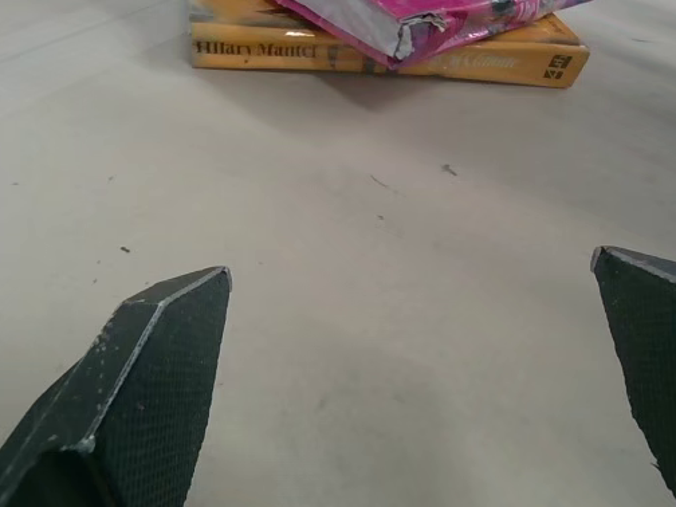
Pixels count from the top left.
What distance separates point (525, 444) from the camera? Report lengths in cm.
About 14.4 cm.
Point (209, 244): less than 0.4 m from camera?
Yes.
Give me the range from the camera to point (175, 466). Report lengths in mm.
About 74 mm.
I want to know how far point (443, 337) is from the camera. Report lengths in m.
About 0.168 m.
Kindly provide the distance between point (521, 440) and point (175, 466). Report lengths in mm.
About 105 mm.
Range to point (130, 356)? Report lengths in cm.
About 6.6 cm.
